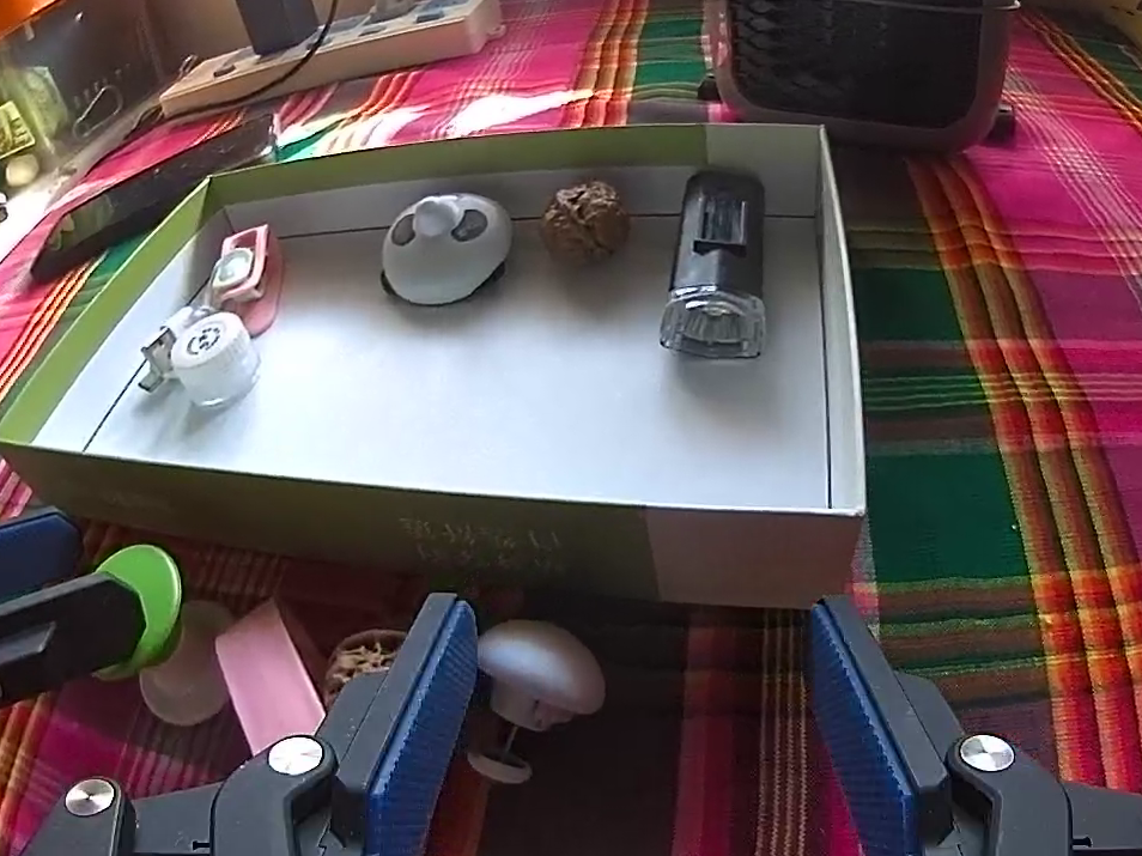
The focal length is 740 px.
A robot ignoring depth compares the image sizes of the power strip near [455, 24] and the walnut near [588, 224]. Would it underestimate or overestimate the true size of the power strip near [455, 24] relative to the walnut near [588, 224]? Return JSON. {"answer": "underestimate"}
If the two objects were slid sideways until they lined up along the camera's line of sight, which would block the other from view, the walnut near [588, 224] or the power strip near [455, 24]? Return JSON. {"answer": "the walnut"}
